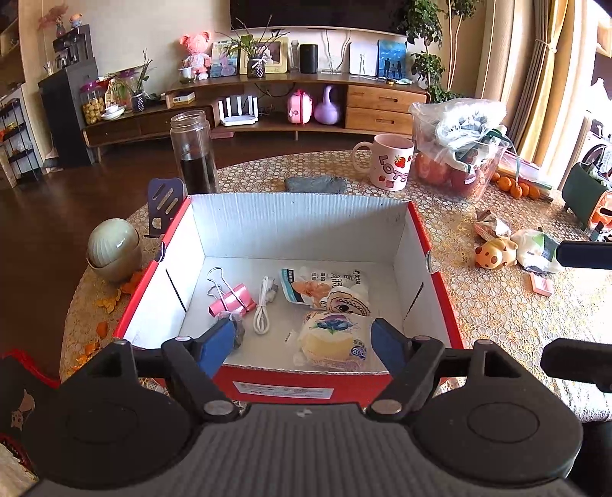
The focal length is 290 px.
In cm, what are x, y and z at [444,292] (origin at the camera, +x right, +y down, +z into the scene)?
(12.3, 3.2, 22.6)

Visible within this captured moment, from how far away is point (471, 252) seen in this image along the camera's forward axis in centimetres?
41.7

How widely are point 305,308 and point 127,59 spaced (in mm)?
2399

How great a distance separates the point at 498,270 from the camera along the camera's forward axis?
0.387 m

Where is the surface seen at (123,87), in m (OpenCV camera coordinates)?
(-1.319, -1.231, 1.535)

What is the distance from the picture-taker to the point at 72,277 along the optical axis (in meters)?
1.034

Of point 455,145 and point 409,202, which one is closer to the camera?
point 409,202

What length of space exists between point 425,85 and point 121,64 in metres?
2.268

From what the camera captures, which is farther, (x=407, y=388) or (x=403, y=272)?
(x=403, y=272)

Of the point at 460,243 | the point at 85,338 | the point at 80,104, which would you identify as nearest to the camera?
the point at 85,338

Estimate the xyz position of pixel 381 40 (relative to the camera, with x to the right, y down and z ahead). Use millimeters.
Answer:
(535, -1453, 1485)

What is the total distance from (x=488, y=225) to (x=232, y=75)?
1.865 metres

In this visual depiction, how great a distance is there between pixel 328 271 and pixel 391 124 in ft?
5.153

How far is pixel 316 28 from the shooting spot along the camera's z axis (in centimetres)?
146.8

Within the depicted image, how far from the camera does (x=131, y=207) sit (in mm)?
1384

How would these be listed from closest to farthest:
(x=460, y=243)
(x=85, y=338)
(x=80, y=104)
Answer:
1. (x=85, y=338)
2. (x=460, y=243)
3. (x=80, y=104)

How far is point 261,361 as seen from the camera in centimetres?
29.2

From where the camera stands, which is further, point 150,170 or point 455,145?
point 150,170

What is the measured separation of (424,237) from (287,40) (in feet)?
6.219

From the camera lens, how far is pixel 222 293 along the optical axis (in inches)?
13.86

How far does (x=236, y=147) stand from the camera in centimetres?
180.5

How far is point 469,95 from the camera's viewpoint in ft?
4.959

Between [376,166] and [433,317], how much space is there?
367 mm
